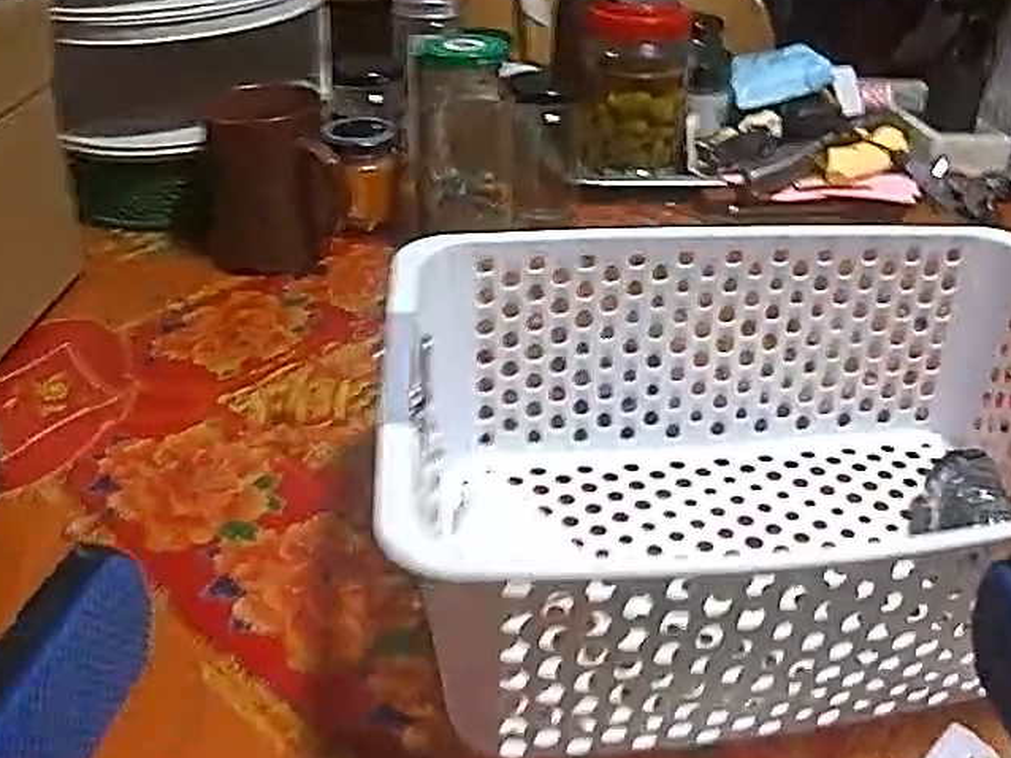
Toward the dark soft toy: must the brown mug shift left or right in the frame?
Answer: right
Starting from the brown mug, which way in the image do you go to reach the dark soft toy: up or down?
Answer: down
To reach the dark soft toy, which is stationary, would the brown mug move closer to the camera or farther from the camera?
Answer: closer
